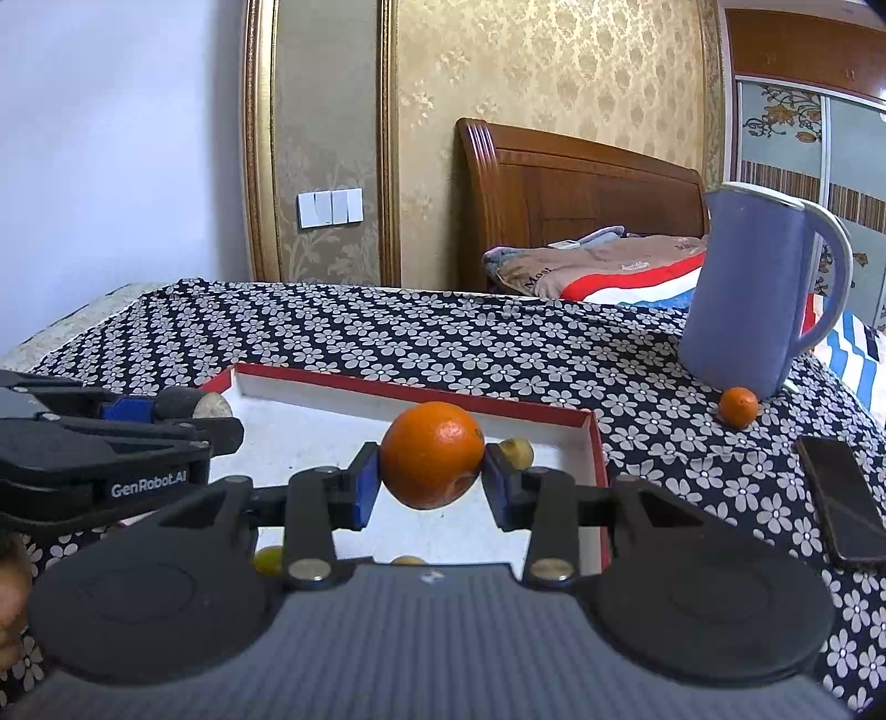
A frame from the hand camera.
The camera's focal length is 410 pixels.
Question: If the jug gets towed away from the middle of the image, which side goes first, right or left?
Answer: right

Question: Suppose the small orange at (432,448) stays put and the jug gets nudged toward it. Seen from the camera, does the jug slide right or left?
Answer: left

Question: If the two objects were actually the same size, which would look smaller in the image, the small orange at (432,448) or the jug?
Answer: the jug

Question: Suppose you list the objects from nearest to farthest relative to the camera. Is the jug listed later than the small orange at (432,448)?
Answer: yes

